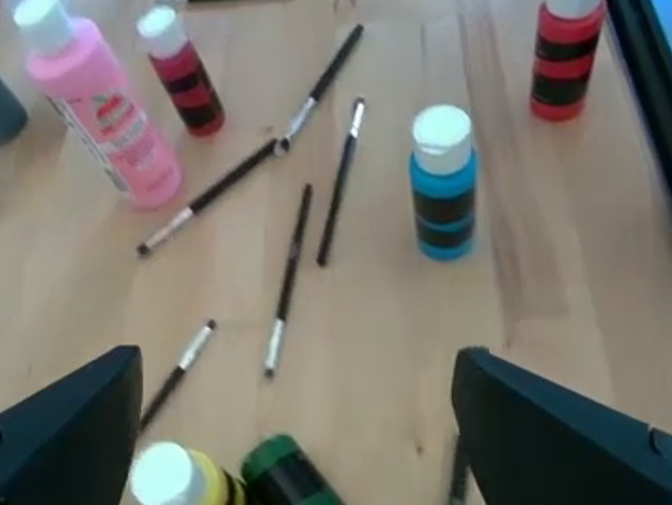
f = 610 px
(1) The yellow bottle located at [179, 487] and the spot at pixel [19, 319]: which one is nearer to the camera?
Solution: the yellow bottle located at [179, 487]
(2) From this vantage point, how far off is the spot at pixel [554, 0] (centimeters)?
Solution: 35.6cm
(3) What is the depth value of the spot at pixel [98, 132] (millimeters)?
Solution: 371mm
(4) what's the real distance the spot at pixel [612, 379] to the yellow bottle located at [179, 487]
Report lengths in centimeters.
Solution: 22.4cm
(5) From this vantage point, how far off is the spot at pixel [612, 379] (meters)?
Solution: 0.331m
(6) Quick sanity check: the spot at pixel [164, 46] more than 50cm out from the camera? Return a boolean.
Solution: false
